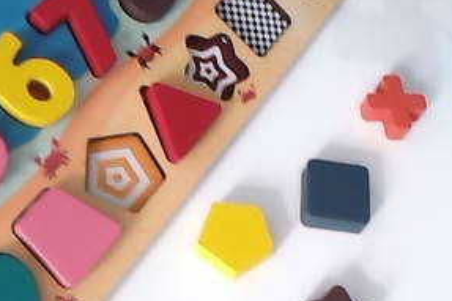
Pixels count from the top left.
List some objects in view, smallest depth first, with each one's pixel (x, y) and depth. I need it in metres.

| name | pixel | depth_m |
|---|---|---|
| pink trapezoid block | [68, 237] | 0.350 |
| yellow pentagon block | [235, 238] | 0.386 |
| red triangle block | [180, 118] | 0.393 |
| dark blue square block | [336, 196] | 0.413 |
| red cross block | [397, 109] | 0.452 |

